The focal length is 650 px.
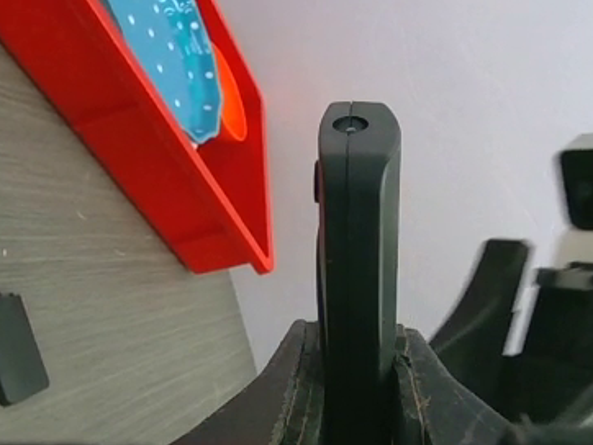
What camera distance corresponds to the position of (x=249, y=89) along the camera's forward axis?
0.787 metres

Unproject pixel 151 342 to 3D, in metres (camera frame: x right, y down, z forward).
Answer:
(-0.113, 0.095, 0.517)

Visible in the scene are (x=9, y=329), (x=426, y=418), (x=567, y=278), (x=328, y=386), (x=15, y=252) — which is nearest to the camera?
(x=426, y=418)

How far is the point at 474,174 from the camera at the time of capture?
0.743 metres

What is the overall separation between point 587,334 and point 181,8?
51.7 cm

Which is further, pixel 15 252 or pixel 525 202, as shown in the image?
pixel 525 202

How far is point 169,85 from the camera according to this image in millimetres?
592

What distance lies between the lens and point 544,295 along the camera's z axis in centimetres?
28.0

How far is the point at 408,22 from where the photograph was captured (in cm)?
77.0

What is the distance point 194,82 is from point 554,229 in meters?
0.426

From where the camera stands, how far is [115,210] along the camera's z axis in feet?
1.745

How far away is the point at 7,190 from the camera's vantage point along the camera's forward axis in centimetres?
41.0

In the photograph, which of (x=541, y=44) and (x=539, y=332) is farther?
(x=541, y=44)

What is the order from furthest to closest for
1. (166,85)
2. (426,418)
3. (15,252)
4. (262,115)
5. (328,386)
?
(262,115) > (166,85) > (15,252) > (328,386) > (426,418)

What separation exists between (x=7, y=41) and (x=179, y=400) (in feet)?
0.951

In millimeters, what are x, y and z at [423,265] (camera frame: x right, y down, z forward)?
(151, 52, 749)

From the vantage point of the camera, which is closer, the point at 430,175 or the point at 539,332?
the point at 539,332

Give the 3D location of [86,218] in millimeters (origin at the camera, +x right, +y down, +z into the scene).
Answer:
(-150, -2, 484)

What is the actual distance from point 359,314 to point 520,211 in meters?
0.675

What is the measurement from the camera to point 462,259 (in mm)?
739

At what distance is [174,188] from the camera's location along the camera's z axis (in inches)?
21.18

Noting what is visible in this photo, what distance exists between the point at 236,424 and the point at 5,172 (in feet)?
1.219

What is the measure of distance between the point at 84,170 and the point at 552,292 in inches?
14.19
